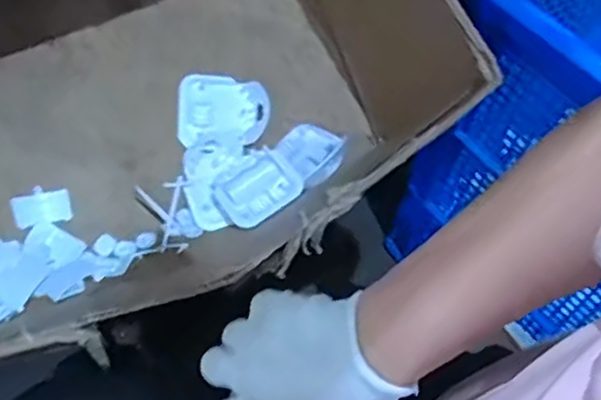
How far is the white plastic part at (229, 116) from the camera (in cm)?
80.4
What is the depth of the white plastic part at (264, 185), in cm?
76.1
